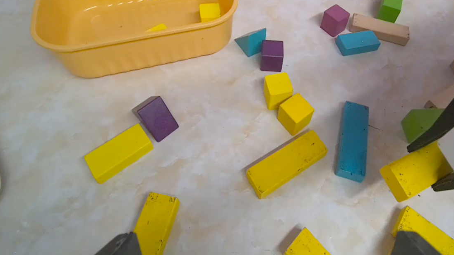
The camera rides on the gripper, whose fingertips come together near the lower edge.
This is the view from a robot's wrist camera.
left or right to line up w/ the yellow cube @ (295, 112)?
right
my fingertips and the yellow building block @ (303, 152): how far apart, in m?
0.217
How much more forward travel do the fingers need to be level with the yellow cube @ (295, 112), in m?
0.213
